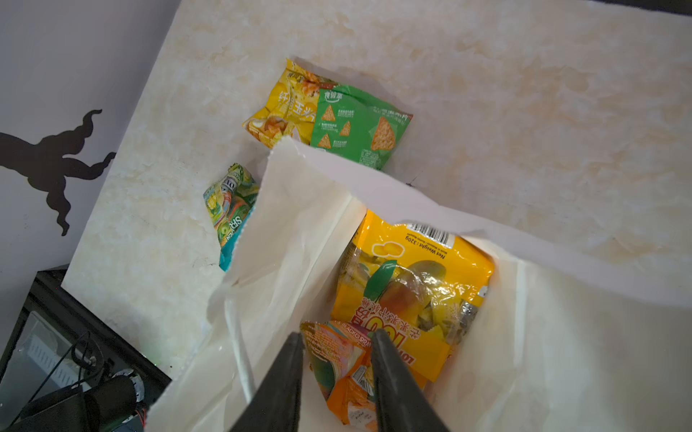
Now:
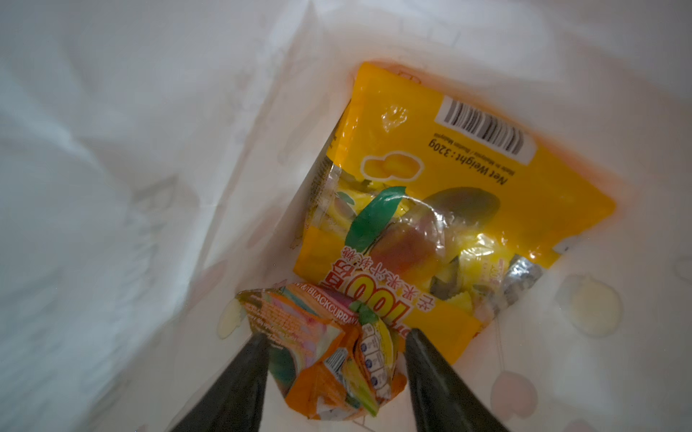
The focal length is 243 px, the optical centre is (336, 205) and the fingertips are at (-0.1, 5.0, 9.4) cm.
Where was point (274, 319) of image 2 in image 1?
[322, 341]
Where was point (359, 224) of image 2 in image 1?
[371, 282]
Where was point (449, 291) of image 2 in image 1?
[428, 325]
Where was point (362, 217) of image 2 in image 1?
[373, 278]
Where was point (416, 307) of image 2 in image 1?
[409, 336]
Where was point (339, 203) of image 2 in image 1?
[359, 270]
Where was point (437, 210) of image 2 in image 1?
[415, 273]
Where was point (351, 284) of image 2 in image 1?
[368, 323]
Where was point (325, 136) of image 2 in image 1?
[353, 232]
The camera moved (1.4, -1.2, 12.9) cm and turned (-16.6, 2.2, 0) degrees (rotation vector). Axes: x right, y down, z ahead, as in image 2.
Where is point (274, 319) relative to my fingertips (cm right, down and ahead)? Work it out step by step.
In image 1: (322, 341)
Lens distortion: small, but non-square pixels can throw off triangulation
Depth ≈ 15.5 cm
Right of the camera ≈ -4.0 cm
Down from the camera ≈ 6.9 cm
Offset = (right, down, depth) − fingertips = (-4.0, 6.9, 15.5) − (-0.1, 5.0, 9.4) = (-3.9, 1.9, 6.1) cm
Would the fingertips close on that exact spot? no
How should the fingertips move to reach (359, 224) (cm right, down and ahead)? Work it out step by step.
In image 1: (371, 282)
Lens distortion: small, but non-square pixels can throw off triangulation
Depth ≈ 16.7 cm
Right of the camera = (x − centre x) × depth ÷ focal length = (359 − 336) × 16.7 ÷ 243 = 1.6 cm
Down from the camera = (y − centre y) × depth ÷ focal length = (224 − 205) × 16.7 ÷ 243 = 1.3 cm
Offset = (right, down, depth) − fingertips = (1.6, 1.3, 16.7) − (-0.1, 5.0, 9.4) = (1.7, -3.7, 7.3) cm
Would the fingertips close on that exact spot? no
